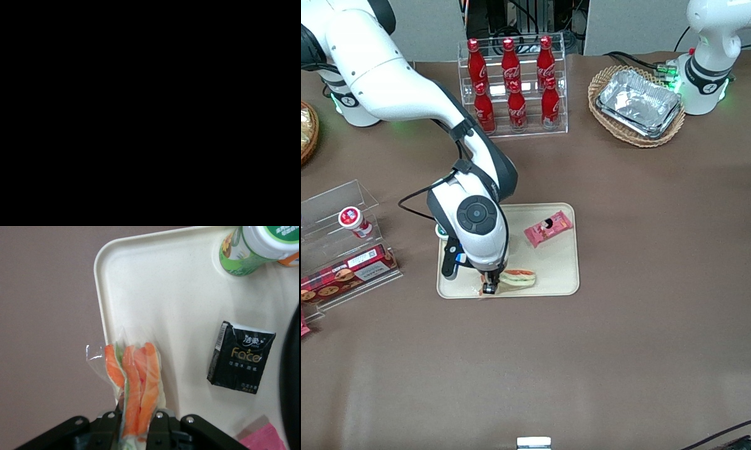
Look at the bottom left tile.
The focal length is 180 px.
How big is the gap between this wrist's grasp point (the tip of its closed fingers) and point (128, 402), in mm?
32

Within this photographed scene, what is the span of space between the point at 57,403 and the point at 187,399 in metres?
0.17

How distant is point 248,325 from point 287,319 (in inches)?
1.86

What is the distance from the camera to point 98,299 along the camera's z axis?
8.25 inches

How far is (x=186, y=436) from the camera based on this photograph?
9.8 cm

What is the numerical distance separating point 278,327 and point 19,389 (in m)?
0.34

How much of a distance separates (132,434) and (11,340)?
0.22 metres

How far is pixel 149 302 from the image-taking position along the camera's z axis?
21.6 centimetres

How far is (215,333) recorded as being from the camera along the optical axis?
0.22 meters

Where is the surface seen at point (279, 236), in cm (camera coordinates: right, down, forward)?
(9.0, -7.2, 12.6)

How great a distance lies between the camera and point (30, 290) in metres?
0.22

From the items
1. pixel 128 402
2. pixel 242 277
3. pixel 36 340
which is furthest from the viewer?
pixel 36 340

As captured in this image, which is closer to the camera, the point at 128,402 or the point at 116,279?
the point at 128,402

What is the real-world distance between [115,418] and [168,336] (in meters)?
0.13

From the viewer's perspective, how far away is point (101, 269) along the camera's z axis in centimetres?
21.3

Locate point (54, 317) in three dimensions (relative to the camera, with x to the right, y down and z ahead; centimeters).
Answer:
(-12.2, -2.7, 22.5)

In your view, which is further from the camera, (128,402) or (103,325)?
(103,325)

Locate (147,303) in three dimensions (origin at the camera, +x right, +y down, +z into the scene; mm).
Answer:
(-6, -42, 217)

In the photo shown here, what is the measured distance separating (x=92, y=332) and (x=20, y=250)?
0.13 m

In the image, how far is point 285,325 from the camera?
213mm

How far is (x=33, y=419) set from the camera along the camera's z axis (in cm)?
24.1

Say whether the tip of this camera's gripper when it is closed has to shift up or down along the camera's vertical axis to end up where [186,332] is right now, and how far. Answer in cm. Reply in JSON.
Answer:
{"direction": "up", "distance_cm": 6.0}

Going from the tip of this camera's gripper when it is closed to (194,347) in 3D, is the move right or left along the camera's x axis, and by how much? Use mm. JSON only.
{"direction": "right", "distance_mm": 62}

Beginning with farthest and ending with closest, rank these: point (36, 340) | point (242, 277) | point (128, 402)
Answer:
point (36, 340) > point (242, 277) > point (128, 402)

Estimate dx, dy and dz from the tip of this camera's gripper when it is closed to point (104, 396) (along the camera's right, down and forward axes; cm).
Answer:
(-5.2, 2.2, 7.9)

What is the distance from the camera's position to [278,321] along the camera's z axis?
21.3 cm
